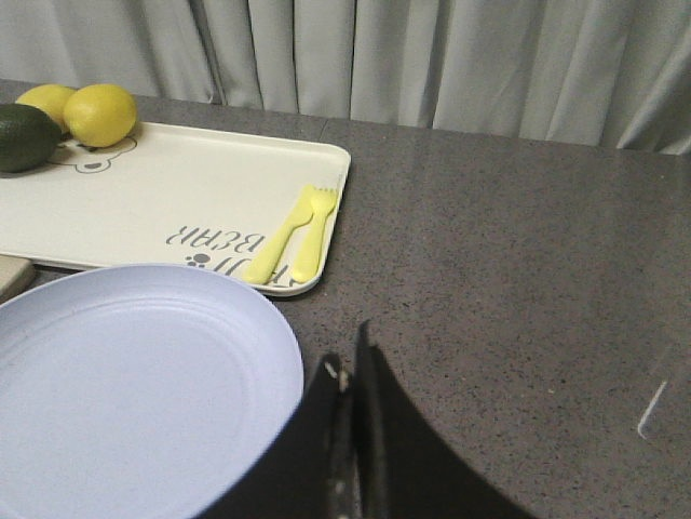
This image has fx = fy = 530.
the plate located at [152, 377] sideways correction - left: 13.1 cm
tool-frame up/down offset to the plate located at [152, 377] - down: 13.7 cm
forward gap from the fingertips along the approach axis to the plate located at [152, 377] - 20.6 cm
